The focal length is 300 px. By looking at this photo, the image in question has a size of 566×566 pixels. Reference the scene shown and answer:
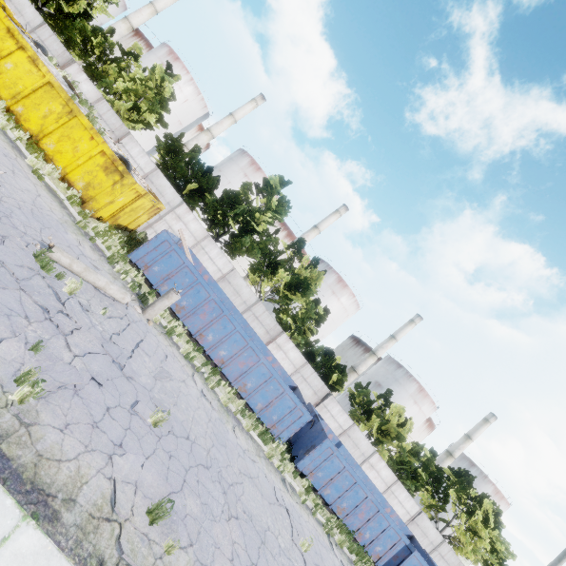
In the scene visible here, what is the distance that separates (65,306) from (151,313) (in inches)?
172

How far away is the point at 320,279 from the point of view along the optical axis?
83.2ft

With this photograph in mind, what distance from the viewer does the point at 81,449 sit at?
17.0 ft

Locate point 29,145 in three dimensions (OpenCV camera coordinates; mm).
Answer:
(-10017, -5451, 11960)

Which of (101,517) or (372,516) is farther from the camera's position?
(372,516)

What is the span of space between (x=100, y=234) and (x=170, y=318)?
450cm

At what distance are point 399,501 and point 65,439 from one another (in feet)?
86.5

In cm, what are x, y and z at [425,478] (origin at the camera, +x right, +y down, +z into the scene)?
(1329, 1814, 2867)

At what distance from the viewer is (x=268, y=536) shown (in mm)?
8768

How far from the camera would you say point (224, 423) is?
11507mm

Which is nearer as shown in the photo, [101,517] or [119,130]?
[101,517]

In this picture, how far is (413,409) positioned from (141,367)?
2274 inches

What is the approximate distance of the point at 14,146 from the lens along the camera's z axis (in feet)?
38.1

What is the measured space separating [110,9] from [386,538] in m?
82.7

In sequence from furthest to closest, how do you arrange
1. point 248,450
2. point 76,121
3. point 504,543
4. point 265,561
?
1. point 504,543
2. point 76,121
3. point 248,450
4. point 265,561

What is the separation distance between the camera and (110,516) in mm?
4861

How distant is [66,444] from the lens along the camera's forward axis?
500 cm

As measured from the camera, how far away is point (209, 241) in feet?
70.6

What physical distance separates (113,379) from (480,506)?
34.3 metres

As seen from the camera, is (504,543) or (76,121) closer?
(76,121)

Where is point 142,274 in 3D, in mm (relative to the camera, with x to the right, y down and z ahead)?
(-6676, -423, 14466)

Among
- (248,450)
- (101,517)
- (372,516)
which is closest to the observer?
(101,517)

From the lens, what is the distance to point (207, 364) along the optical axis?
14125mm
